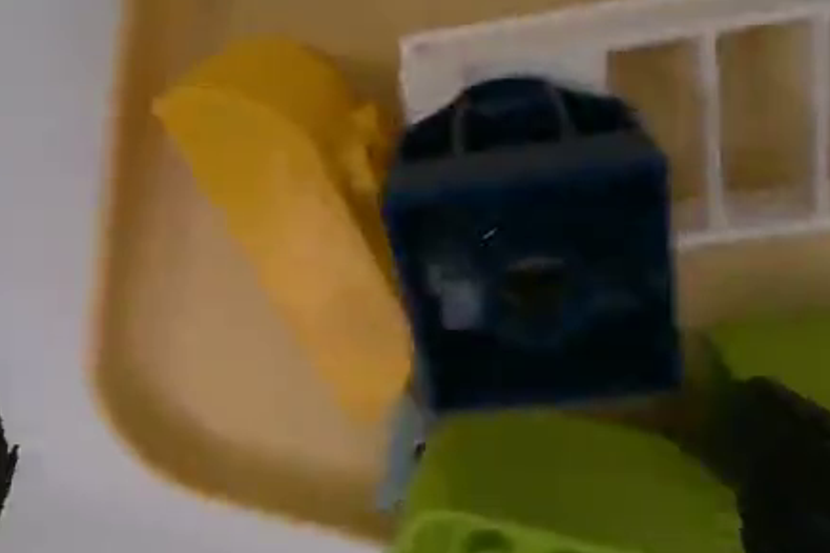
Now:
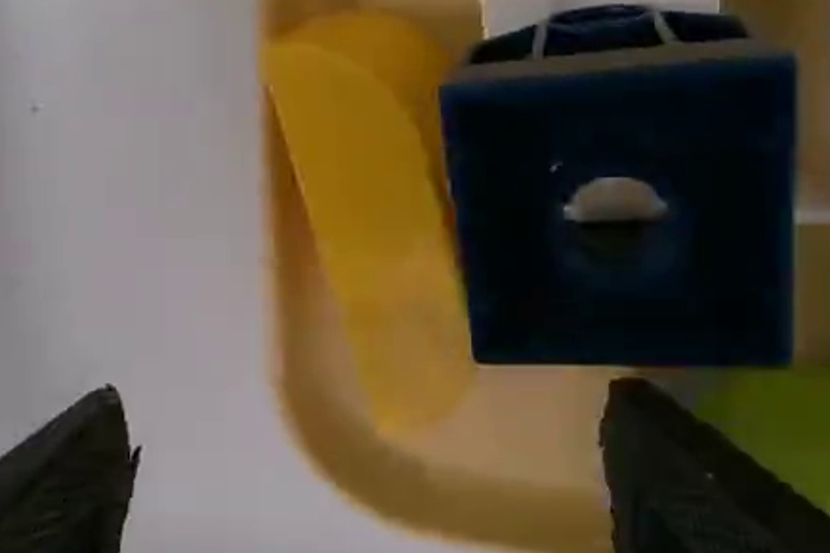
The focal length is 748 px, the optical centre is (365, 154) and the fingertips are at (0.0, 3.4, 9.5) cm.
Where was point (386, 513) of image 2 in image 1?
[181, 482]
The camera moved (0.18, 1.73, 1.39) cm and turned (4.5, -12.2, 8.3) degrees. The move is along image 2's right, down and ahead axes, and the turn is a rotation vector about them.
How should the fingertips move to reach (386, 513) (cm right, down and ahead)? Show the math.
Match in image 1: (181, 482)
Lens distortion: small
Corrected for the turn = (181, 482) rotated by (-4.5, 12.2, -8.3) degrees = (393, 558)
Parallax in y = 558 - 513 = 45 px
Pixels from centre = 558 - 154 = 404 px
Depth = (focal length · move down - pixels from centre · move ahead) / parallax = (748 · 1.73 - 404 · 1.39) / 45 = (1294.04 - 561.56) / 45 = 732.48 / 45 = 16.3 cm
Right of the camera = (x - centre x) · depth / focal length = (386 - 365) · 16.3 / 748 = 0.5 cm
Down from the camera = (y - centre y) · depth / focal length = (513 - 154) · 16.3 / 748 = 7.8 cm
Offset = (right, down, depth) - fingertips = (0.5, 7.8, 16.3) - (0.0, 3.4, 9.5) = (0.5, 4.4, 6.8) cm
Between the fingers? no
